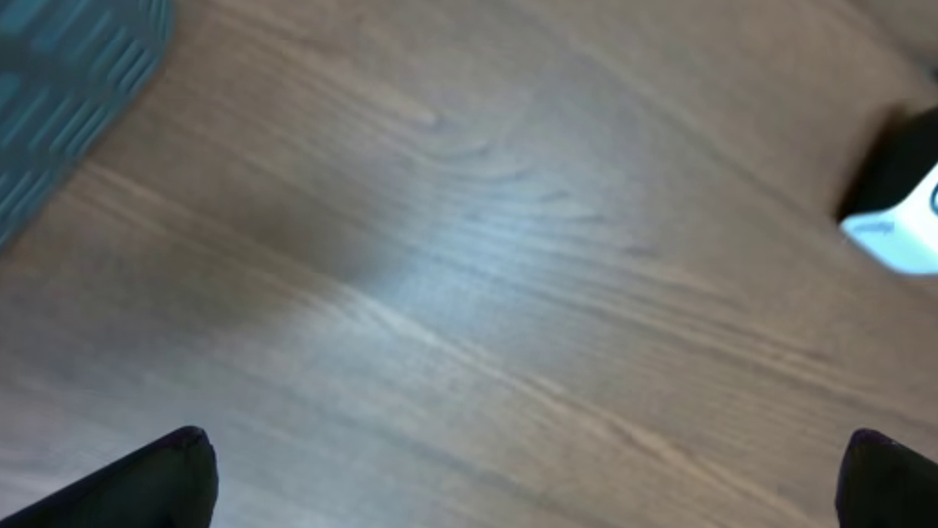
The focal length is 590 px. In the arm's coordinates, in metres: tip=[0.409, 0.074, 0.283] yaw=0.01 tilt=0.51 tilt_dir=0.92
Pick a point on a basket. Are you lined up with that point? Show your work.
Basket: at (24, 50)
Going straight down, the gripper lands at: (365, 278)
Error right in the picture ~ -0.114 m
Error up in the picture ~ 0.088 m
Picture right, in the arm's axes = (cos(yaw), sin(yaw)) = (cos(0.01), sin(0.01)) = (1.000, 0.010)
Picture up, in the arm's axes = (-sin(yaw), cos(yaw)) = (-0.010, 1.000)
Move = error right * picture right + error up * picture up = -0.114 * (1.000, 0.010) + 0.088 * (-0.010, 1.000) = (-0.115, 0.087) m
Goal = tip + move = (0.409, 0.074) + (-0.115, 0.087) = (0.294, 0.161) m
Length of the move = sqrt((-0.115)**2 + 0.087**2) = 0.144 m
Lined up (within 0.02 m)? 0.144 >= 0.02, so no
